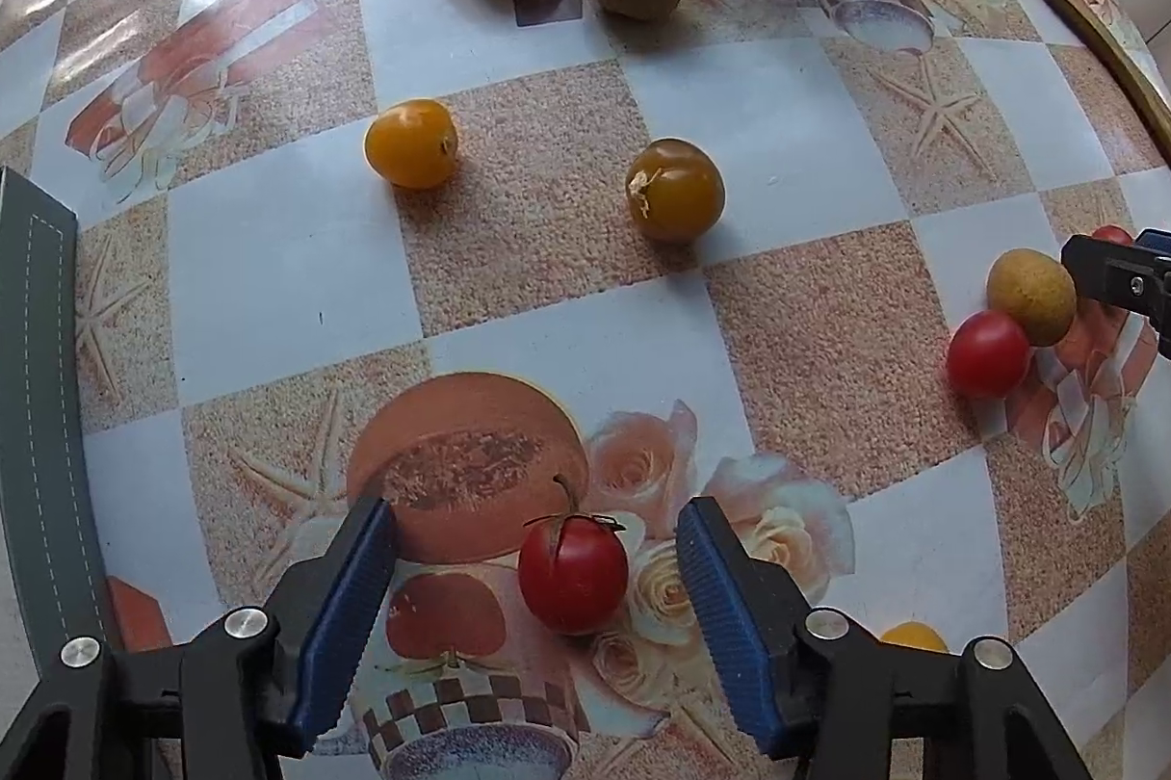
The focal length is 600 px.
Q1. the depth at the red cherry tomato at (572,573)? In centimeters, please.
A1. Close to 10.6 cm.

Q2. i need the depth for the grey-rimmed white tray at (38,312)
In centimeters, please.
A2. The grey-rimmed white tray at (38,312) sits about 11.6 cm away.

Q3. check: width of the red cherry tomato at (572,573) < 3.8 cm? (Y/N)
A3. Y

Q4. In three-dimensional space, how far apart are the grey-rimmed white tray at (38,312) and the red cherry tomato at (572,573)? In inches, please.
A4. I get 5.8 in.

